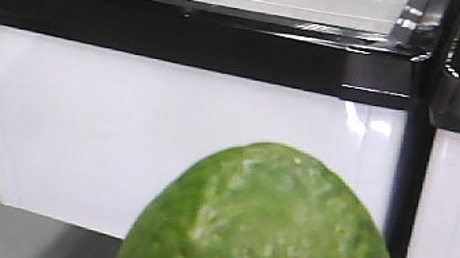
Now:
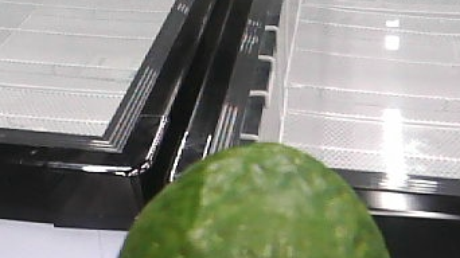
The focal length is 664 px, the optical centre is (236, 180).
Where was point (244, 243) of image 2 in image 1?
moved
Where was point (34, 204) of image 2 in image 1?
[325, 81]
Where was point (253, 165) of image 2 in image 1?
moved
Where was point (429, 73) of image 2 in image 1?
out of view
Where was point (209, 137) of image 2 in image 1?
out of view
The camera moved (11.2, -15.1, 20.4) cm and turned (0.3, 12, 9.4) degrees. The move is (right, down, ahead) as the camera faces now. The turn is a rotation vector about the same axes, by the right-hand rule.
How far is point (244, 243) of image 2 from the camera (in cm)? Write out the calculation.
Same point in image 1: it moved, so can't triangulate
Depth by eye ≈ 10.3 cm
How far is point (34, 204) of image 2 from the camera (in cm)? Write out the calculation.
Same point in image 1: (325, 81)
Lens distortion: small
Corrected for the turn = (325, 81) rotated by (-0.3, -12, -9.4) degrees = (169, 83)
Shift in x = 169 - 34 = 135 px
Pixels from centre = 169 - 236 = -67 px
Depth = (focal length × move right - pixels from centre × move ahead) / shift = (664 × 11.2 - (-67) × 20.4) / 135 = (7436.8 - (-1366.8)) / 135 = 8803.6 / 135 = 65.2 cm
